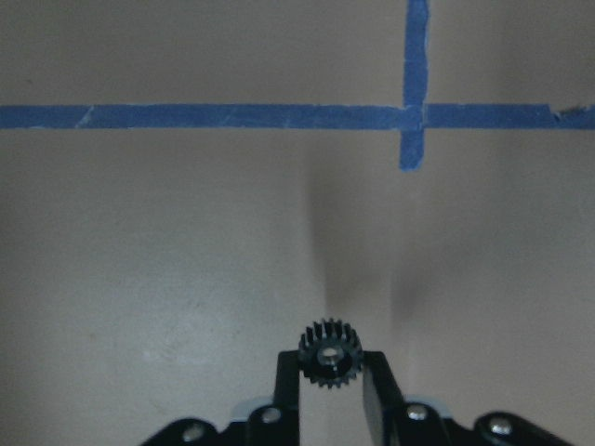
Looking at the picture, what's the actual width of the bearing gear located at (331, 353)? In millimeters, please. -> 23 millimeters
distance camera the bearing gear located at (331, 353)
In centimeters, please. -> 16.5 centimeters
